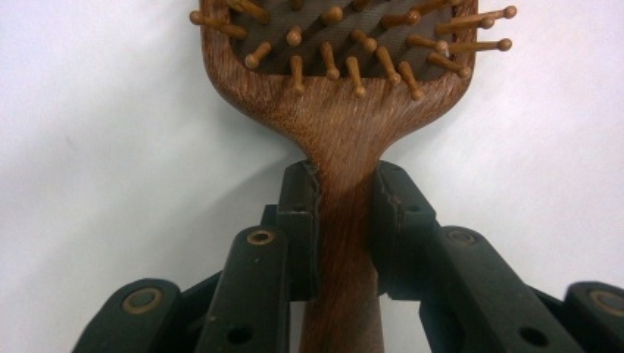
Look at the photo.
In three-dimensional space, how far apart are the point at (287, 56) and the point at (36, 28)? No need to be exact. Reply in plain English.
Roughly 94 mm.
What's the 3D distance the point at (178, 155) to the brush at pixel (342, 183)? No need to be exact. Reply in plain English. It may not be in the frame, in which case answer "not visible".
Best guess: 61 mm.
